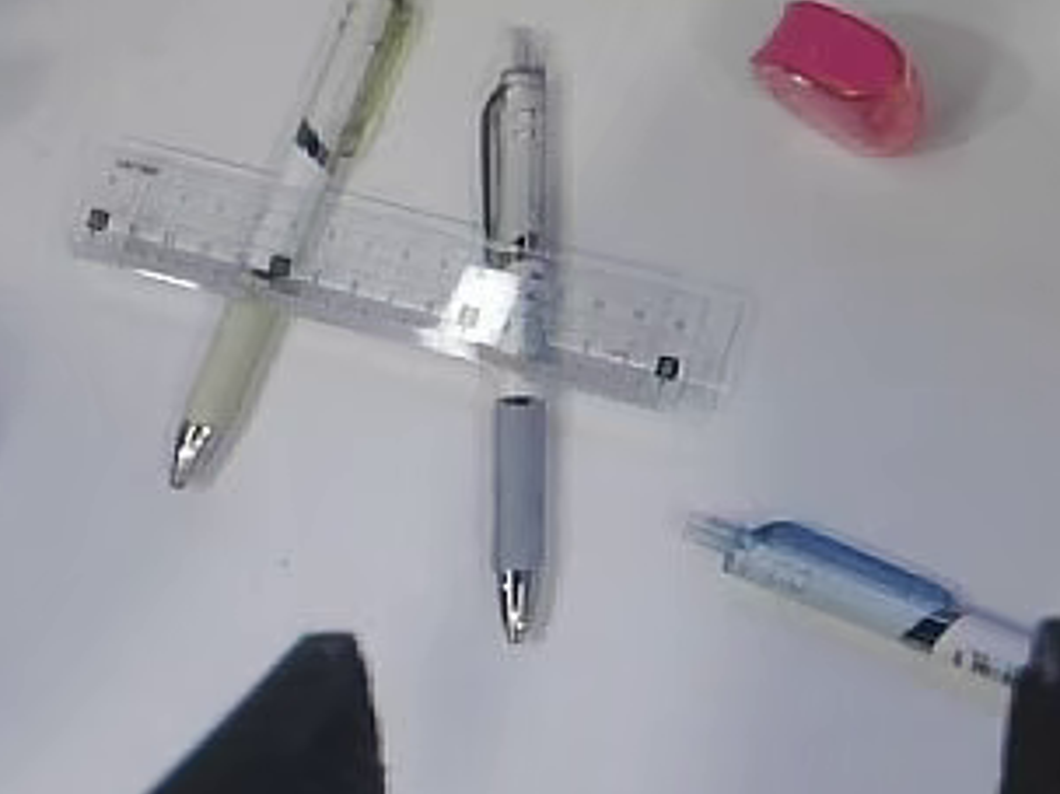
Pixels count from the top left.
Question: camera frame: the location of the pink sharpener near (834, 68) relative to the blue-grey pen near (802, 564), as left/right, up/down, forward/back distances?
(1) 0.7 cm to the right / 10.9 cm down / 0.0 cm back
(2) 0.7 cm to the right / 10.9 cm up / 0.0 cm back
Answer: (2) 0.7 cm to the right / 10.9 cm up / 0.0 cm back

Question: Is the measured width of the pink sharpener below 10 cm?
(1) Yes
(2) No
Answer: (1) Yes

